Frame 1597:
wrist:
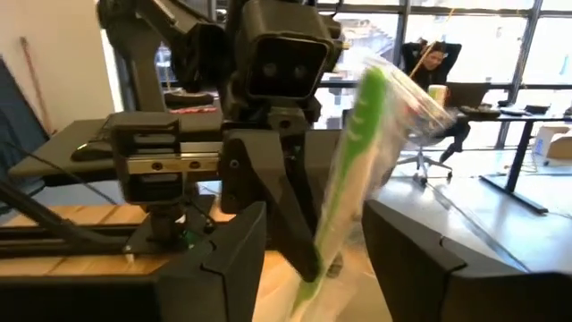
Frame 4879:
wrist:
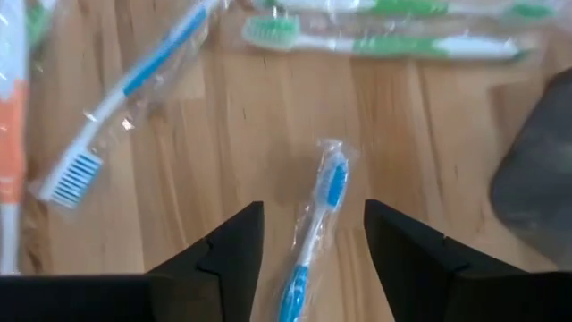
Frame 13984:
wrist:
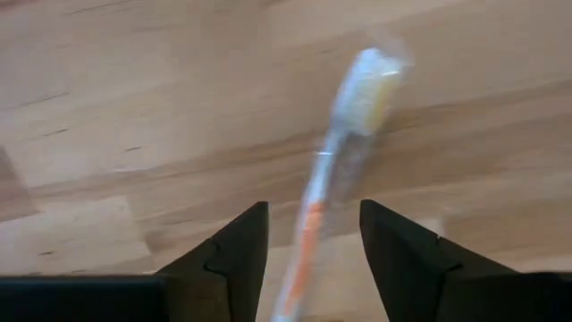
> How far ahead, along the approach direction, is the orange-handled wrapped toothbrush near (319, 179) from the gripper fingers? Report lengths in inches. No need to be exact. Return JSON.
{"answer_in": 1}
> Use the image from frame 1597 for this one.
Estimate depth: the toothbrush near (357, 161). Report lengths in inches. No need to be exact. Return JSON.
{"answer_in": 4}
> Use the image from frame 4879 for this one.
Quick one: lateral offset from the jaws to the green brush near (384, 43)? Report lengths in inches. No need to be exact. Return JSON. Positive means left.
{"left_in": -2}
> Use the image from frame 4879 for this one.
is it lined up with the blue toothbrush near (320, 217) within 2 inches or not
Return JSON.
{"answer": true}
